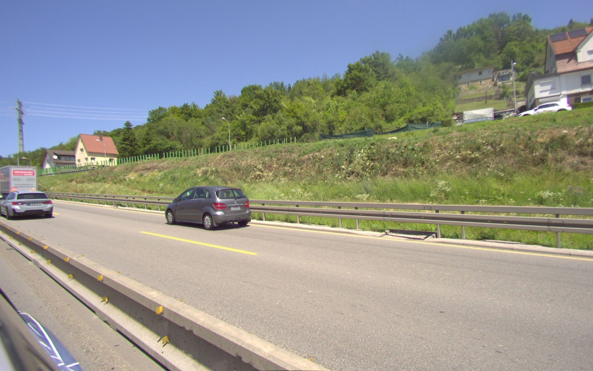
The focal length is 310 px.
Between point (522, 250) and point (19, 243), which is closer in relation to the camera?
point (522, 250)

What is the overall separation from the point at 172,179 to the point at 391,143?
25743 mm

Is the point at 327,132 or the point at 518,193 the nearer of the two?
the point at 518,193

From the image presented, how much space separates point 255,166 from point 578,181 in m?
25.4

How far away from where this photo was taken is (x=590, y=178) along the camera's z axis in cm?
1735

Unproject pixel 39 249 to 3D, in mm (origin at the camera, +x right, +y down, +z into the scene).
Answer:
(-5024, 1255, 6147)

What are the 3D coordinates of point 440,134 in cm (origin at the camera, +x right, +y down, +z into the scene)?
(1284, -418, 2660)

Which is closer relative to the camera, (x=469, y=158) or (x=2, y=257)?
(x=2, y=257)

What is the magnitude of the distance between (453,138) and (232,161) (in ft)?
78.3

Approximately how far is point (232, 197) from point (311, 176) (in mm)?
17552

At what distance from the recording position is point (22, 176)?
3588 centimetres

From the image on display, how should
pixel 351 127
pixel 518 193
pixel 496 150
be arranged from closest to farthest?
1. pixel 518 193
2. pixel 496 150
3. pixel 351 127

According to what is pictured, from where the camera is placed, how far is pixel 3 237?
904cm

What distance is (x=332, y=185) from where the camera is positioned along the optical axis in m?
24.9

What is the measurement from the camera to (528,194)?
54.4ft

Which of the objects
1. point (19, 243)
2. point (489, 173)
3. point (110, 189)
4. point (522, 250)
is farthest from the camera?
point (110, 189)

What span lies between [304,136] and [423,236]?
42.6 m

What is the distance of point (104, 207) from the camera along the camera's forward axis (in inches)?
967

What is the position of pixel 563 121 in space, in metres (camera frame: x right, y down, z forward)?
(20.28, -4.59, 23.02)

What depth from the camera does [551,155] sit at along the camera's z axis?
62.0ft

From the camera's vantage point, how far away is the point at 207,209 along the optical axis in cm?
1100

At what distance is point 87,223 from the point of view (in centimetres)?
1403

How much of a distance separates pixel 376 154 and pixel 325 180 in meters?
4.77
